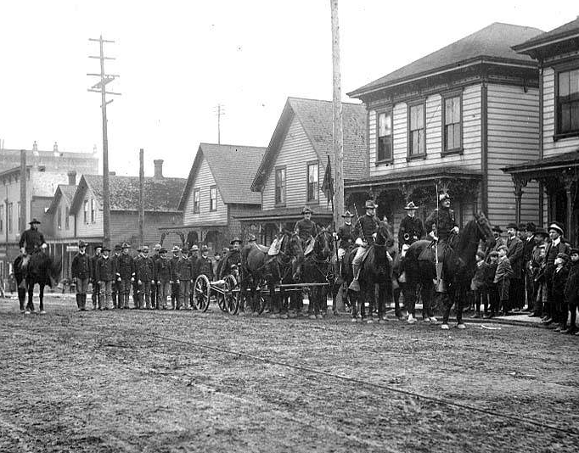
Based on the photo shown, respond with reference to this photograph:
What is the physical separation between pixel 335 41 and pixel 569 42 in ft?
21.5

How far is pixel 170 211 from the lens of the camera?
183 ft

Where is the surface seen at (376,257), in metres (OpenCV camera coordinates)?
(1.84, 0.66, 17.83)

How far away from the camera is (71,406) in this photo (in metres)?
8.09

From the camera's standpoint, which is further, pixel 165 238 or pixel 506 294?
pixel 165 238

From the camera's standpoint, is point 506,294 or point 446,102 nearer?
point 506,294

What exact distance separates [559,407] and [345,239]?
1210 centimetres

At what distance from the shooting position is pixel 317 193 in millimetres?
36497

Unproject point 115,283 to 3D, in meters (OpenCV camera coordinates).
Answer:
(-5.18, 1.70, 25.05)

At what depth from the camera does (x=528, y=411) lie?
7.79m

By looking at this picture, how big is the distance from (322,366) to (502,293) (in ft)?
31.0

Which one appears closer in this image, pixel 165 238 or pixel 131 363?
pixel 131 363

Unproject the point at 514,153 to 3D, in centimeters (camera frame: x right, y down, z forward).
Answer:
(734, -236, 2744)

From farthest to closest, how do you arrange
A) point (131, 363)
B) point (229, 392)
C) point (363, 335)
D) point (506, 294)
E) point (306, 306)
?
point (306, 306)
point (506, 294)
point (363, 335)
point (131, 363)
point (229, 392)

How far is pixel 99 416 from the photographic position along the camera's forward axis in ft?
25.0

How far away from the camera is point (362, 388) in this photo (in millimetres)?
8845

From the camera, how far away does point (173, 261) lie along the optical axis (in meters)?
26.0

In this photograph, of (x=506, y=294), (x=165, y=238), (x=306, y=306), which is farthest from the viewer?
(x=165, y=238)

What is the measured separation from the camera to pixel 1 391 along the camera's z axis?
9067 millimetres

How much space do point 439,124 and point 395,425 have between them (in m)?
22.3

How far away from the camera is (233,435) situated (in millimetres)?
6787

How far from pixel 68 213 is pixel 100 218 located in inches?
226

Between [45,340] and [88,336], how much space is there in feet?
2.68
